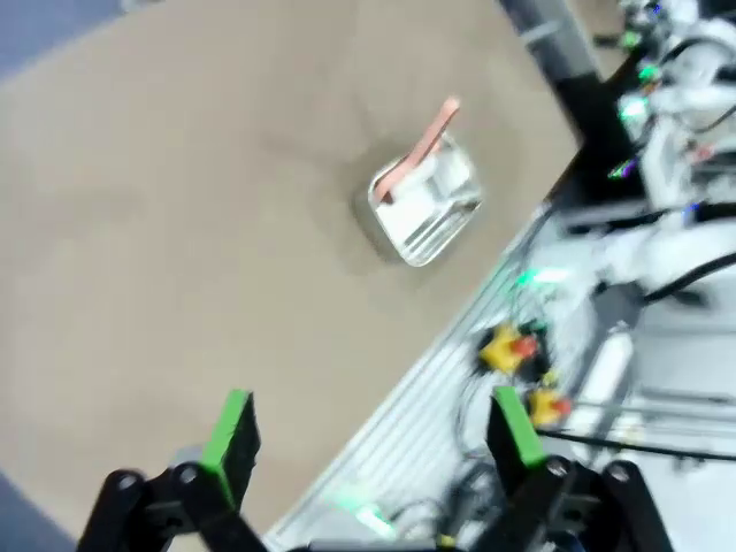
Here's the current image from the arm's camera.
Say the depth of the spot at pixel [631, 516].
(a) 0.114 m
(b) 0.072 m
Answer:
b
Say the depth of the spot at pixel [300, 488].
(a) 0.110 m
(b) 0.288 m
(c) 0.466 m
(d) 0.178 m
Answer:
c
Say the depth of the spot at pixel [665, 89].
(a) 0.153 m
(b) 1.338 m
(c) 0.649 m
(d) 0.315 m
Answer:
b
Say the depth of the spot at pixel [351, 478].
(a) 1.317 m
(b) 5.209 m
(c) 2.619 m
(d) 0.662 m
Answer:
d
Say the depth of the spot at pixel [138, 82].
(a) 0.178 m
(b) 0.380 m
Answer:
b
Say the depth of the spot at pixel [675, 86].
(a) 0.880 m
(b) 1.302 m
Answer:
b
